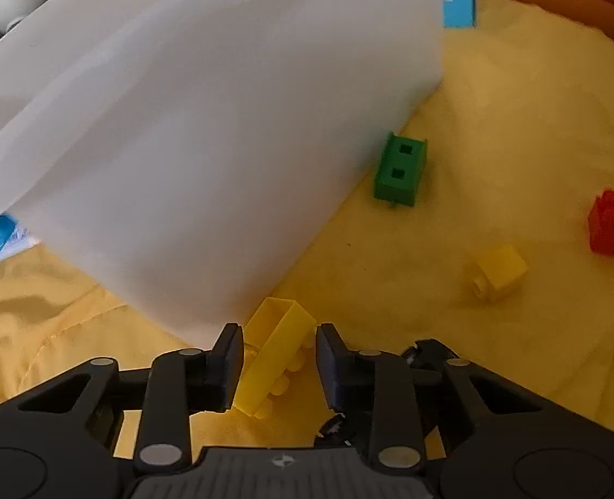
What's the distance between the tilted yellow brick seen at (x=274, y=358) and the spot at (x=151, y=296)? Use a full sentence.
The 3D distance between the tilted yellow brick seen at (x=274, y=358) and the spot at (x=151, y=296) comes to 55 millimeters.
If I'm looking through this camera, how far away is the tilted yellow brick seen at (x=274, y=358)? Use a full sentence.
Relative to the camera, the tilted yellow brick seen at (x=274, y=358) sits at a depth of 158 millimeters.
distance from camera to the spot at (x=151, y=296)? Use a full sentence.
In camera coordinates, the spot at (x=151, y=296) has a depth of 133 millimeters.
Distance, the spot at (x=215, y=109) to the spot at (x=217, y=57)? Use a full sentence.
The estimated distance from the spot at (x=217, y=57) to the spot at (x=215, y=109) is 16 millimeters.
